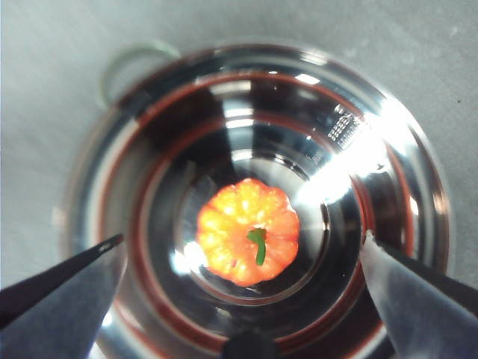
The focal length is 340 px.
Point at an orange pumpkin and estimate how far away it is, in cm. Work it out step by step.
Pixel: (248, 224)
Edge pixels: (229, 185), (268, 279)
Size in the image = √((268 − 229)² + (279 − 185)²) = 102 px
True size ≈ 6.9 cm
Depth = focal length × true size / size in the image = 340 × 6.9 / 102 = 23.0 cm
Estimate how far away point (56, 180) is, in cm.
34.6
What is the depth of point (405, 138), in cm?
22.0
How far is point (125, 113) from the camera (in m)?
0.214
